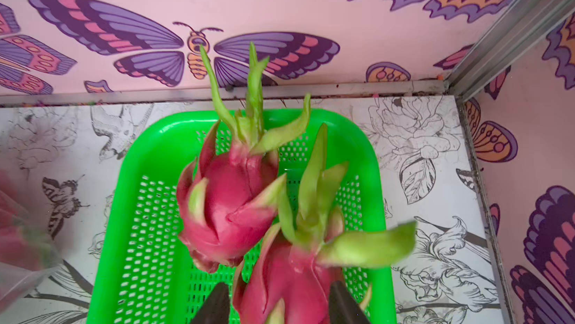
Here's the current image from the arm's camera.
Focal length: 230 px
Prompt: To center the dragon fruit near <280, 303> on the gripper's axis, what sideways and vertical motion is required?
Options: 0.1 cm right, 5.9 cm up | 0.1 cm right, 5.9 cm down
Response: 0.1 cm right, 5.9 cm down

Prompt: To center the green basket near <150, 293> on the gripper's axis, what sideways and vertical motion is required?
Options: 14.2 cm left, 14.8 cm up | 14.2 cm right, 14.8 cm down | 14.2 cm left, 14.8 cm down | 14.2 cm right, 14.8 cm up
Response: 14.2 cm left, 14.8 cm down

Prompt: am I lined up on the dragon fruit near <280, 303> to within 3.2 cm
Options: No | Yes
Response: No

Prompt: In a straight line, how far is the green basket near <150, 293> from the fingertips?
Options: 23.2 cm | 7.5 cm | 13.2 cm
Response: 23.2 cm

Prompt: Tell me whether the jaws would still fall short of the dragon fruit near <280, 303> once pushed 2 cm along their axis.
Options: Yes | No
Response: Yes

